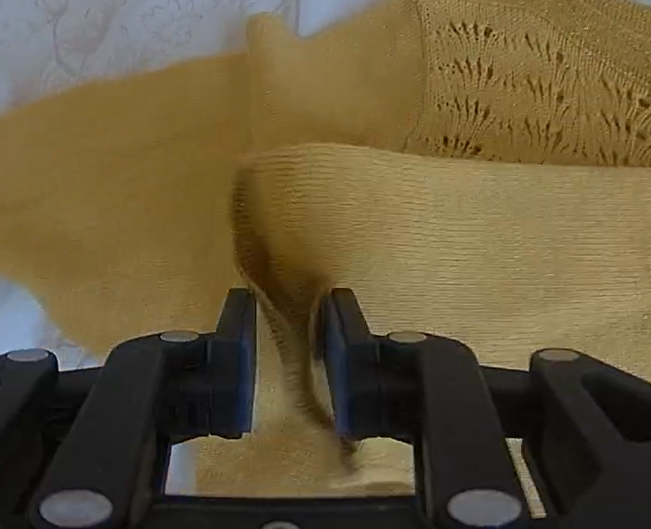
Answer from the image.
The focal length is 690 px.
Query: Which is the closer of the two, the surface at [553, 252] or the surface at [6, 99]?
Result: the surface at [553, 252]
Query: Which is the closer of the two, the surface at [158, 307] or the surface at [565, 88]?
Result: the surface at [565, 88]
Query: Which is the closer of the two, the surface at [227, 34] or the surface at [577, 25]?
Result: the surface at [577, 25]
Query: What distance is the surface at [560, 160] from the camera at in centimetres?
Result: approximately 20.1 centimetres
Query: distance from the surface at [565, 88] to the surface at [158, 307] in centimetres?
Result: approximately 16.5 centimetres
